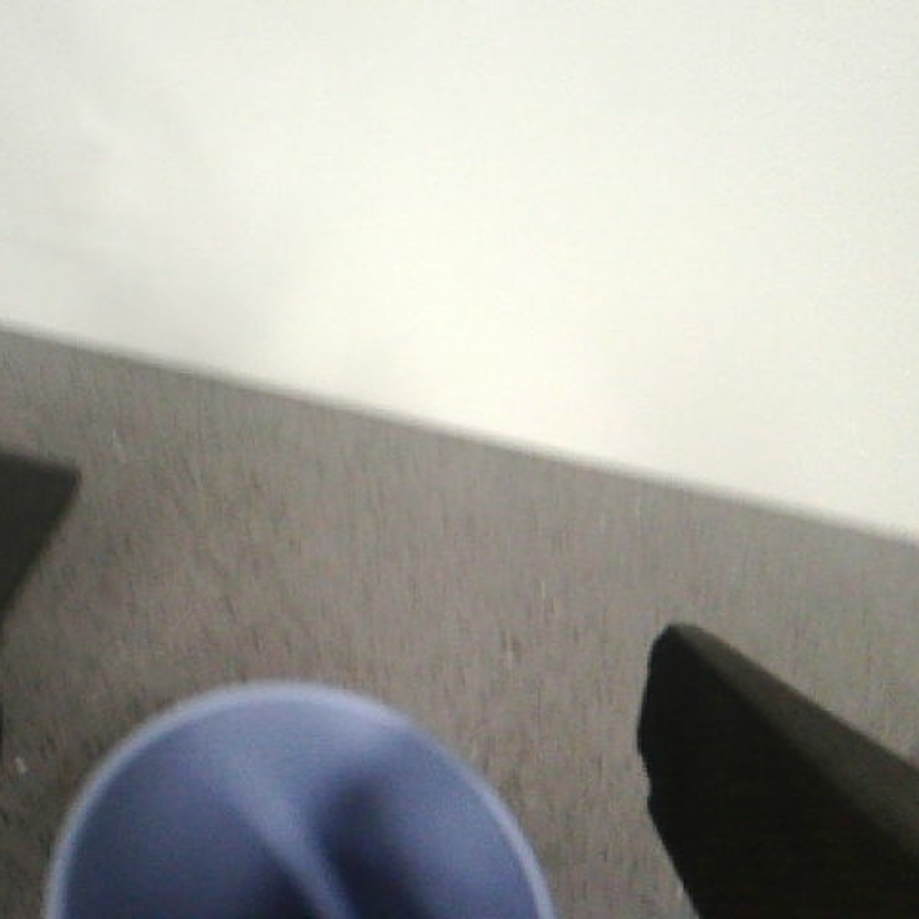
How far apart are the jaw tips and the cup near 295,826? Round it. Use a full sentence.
The gap between the jaw tips and the cup near 295,826 is about 0.11 m.
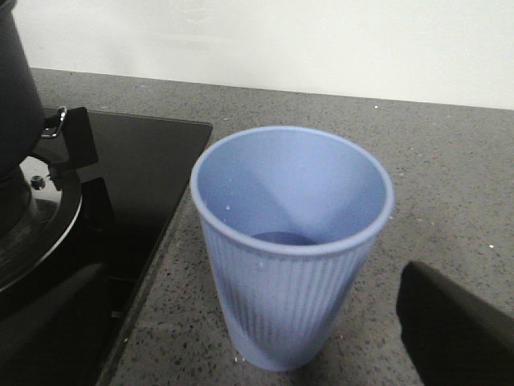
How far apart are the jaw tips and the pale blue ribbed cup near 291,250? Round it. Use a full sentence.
The gap between the jaw tips and the pale blue ribbed cup near 291,250 is about 0.02 m.
